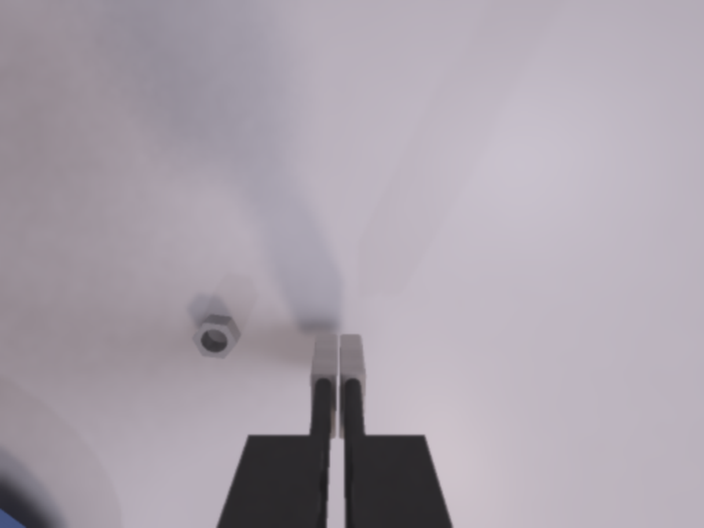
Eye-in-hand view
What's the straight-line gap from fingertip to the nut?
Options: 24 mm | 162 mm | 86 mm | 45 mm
45 mm
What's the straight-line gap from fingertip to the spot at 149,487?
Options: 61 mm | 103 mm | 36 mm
103 mm
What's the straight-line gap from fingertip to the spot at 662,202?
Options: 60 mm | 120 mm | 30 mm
120 mm
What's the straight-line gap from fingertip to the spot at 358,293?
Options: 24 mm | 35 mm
24 mm
